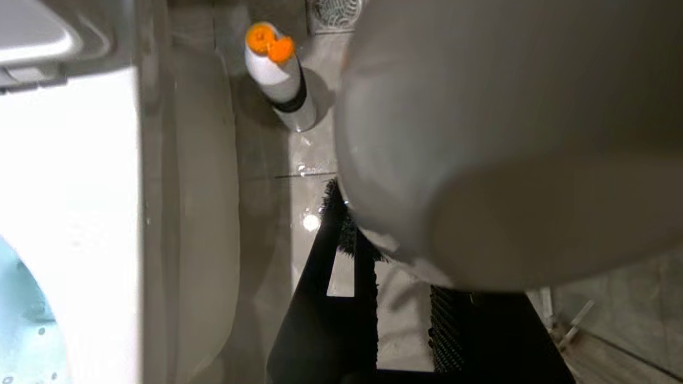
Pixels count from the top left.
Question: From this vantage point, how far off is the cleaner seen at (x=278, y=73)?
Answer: About 47 cm

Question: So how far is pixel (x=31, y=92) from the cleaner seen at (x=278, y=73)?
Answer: About 24 cm

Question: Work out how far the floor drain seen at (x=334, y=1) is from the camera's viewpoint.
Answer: About 71 cm

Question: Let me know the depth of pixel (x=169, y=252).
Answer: About 33 cm

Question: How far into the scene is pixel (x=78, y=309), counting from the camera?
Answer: About 28 cm

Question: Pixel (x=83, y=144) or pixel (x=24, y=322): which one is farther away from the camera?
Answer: Pixel (x=24, y=322)

